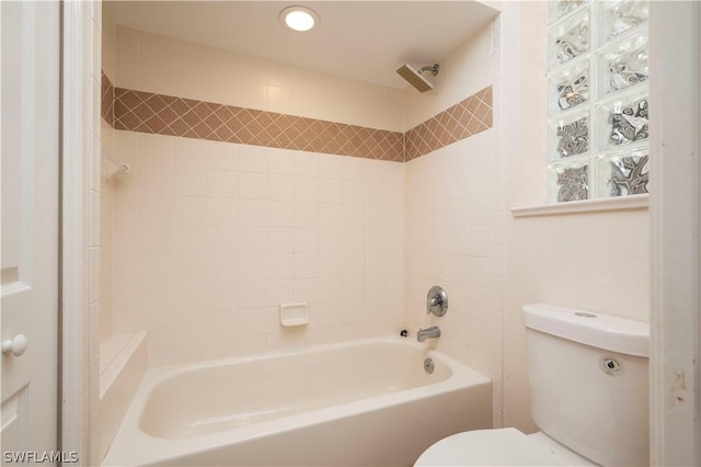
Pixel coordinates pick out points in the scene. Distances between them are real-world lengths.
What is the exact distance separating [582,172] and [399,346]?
1332mm

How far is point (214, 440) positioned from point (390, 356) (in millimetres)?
1164

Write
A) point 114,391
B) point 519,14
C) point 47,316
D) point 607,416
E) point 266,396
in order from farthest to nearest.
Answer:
point 266,396 > point 519,14 > point 114,391 > point 607,416 > point 47,316

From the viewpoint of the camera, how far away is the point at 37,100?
661mm

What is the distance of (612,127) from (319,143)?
1.39 m

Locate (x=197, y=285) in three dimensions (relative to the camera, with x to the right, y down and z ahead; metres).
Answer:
(-0.81, 0.28, 1.58)

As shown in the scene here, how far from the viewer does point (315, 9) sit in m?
1.33

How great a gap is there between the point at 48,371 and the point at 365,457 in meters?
1.00

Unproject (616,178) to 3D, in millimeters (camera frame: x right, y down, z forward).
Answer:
(970, -202, 1091)

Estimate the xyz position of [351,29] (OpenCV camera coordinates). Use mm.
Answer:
(3, -1004, 1469)

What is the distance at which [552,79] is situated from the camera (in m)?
1.33

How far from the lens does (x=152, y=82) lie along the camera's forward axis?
4.99 feet

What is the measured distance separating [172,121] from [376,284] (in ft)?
4.88

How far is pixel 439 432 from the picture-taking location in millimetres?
1249

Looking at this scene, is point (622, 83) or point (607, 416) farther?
point (622, 83)

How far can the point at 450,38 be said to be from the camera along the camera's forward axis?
1541mm

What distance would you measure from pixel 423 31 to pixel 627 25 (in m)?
0.79

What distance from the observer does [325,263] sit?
185 cm

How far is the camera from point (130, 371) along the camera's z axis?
3.99 feet

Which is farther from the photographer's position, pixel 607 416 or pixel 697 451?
pixel 607 416

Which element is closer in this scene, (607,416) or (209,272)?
(607,416)

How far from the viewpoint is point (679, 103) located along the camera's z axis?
15.5 inches

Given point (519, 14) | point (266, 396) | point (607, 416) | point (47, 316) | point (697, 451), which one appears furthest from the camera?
point (266, 396)
